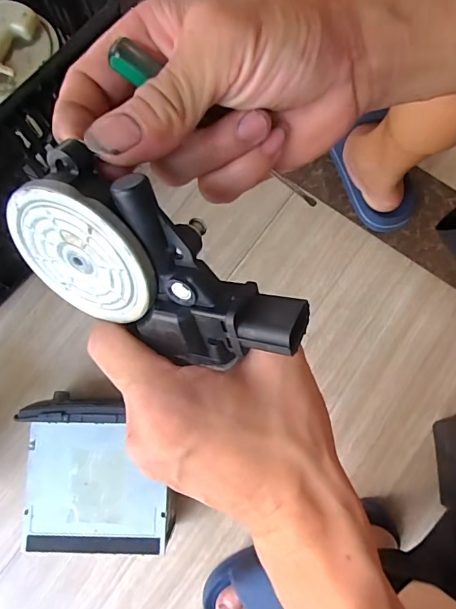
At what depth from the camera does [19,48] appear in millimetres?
517

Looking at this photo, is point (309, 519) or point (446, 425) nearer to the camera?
point (309, 519)

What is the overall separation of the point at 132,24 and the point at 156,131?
56 mm

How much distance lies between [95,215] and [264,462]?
11.6cm

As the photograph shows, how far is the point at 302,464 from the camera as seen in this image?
0.183 metres

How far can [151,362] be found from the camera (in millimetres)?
178

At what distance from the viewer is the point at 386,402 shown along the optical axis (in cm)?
68.6

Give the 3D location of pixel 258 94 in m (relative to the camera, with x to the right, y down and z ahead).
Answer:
(0.012, -0.082, 0.174)

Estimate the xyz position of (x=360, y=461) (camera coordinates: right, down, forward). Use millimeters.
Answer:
(199, 234, 657)

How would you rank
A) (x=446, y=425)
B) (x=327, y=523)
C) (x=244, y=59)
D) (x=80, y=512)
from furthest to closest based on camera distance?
(x=446, y=425)
(x=80, y=512)
(x=327, y=523)
(x=244, y=59)

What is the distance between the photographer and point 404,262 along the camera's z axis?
72.6 centimetres

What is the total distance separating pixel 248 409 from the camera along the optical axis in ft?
0.587

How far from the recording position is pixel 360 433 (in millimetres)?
669

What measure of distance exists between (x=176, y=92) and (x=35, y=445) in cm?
51.7

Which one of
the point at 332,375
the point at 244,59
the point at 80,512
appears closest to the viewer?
the point at 244,59

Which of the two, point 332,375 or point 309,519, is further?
point 332,375

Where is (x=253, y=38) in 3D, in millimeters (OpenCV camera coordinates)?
(9, -96, 161)

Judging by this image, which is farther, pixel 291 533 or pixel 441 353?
pixel 441 353

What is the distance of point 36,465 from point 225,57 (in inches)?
21.30

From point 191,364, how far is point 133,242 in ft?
0.190

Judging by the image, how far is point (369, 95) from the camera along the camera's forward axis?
20.6 centimetres

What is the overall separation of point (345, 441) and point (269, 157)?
0.562 m

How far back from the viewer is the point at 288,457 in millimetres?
181
